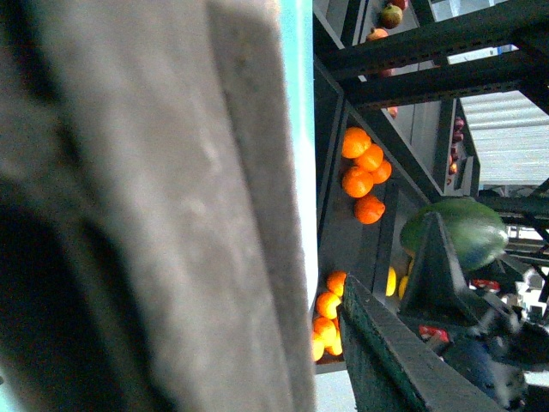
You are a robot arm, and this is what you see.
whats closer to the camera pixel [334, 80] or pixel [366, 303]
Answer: pixel [366, 303]
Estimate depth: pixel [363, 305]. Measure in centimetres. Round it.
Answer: 8
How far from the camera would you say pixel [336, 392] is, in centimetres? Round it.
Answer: 6
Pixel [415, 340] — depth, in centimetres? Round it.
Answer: 7
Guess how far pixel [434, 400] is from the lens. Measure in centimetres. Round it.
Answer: 6
